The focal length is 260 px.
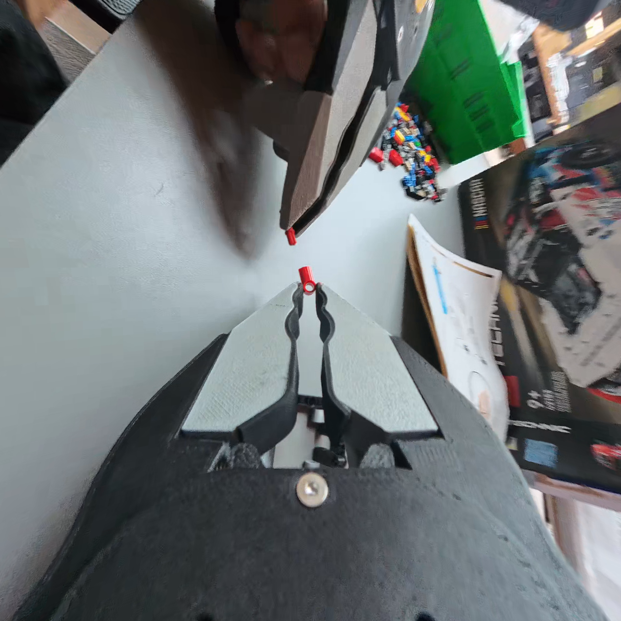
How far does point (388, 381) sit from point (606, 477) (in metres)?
0.341

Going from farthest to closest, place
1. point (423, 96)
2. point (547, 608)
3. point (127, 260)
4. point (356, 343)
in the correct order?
point (423, 96) → point (127, 260) → point (356, 343) → point (547, 608)

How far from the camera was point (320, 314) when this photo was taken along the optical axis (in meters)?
0.124

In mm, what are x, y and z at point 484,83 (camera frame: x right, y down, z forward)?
(231, -301, 346)

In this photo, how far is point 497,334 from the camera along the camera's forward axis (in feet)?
1.226

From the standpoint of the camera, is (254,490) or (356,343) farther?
(356,343)

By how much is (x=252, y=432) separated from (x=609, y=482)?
372mm

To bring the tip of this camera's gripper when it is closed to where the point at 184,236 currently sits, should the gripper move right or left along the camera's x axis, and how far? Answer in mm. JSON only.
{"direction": "left", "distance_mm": 68}

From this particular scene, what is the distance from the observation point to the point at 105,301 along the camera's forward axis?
115 millimetres

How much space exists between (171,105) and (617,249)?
463 millimetres

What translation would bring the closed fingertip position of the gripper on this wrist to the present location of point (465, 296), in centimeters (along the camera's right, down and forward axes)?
(21.8, -0.5, 21.3)

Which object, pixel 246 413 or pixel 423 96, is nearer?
pixel 246 413

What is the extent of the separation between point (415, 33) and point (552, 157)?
0.361 meters

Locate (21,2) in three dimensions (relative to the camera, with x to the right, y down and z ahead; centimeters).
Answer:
(-67.9, -72.3, 61.3)

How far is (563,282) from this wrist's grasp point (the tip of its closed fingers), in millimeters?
370

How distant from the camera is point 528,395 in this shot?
33.3 cm

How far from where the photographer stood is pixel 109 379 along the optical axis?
0.111 m

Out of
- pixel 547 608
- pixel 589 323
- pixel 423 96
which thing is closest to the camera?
pixel 547 608

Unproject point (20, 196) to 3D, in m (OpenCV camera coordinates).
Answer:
(-0.115, -0.045, 0.103)

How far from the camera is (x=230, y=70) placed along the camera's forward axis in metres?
0.180

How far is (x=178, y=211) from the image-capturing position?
0.142 m

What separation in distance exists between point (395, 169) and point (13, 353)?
0.361 m

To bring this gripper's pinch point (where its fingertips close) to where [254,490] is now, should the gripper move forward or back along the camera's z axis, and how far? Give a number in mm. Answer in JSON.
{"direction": "back", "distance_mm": 103}

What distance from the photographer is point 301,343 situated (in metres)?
0.182

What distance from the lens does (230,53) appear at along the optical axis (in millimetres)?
183

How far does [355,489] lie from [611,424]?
1.284 feet

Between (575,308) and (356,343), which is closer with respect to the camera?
(356,343)
